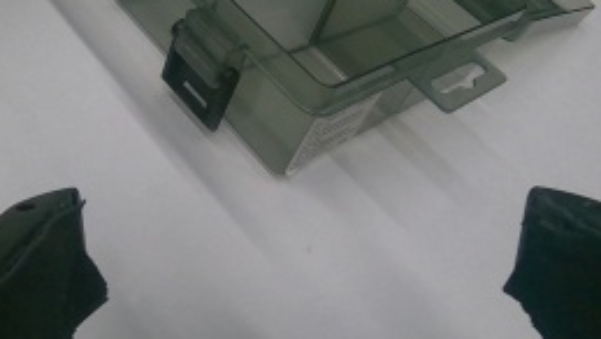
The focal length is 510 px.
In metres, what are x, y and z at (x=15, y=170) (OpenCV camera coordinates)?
(-0.079, 0.000, 0.132)

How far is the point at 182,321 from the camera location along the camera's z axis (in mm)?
124

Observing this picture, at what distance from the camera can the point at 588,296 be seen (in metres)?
0.08

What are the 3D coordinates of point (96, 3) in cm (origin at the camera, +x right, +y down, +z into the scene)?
(-7.8, -6.3, 18.7)

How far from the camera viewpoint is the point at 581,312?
8.0cm

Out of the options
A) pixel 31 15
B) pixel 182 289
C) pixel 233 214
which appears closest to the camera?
pixel 182 289

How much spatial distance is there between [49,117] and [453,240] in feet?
0.45

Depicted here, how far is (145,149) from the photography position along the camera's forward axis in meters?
0.15

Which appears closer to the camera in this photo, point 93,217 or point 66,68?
point 93,217

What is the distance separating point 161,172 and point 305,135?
0.04 meters

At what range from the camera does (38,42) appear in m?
0.16

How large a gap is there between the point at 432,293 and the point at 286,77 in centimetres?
8.0

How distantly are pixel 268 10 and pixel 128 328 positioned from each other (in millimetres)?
113

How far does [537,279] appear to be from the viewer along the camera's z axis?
89 millimetres

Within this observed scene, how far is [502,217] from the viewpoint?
0.19 meters

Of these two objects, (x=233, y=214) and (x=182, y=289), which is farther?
(x=233, y=214)

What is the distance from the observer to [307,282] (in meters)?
0.14

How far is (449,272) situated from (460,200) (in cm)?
3.4

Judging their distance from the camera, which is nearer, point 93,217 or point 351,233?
point 93,217

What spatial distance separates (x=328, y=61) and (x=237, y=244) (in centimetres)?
9.9

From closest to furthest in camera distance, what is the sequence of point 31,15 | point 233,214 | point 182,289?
point 182,289 → point 233,214 → point 31,15

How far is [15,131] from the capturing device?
0.14m

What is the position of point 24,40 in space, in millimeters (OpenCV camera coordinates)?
(-93, -44, 162)
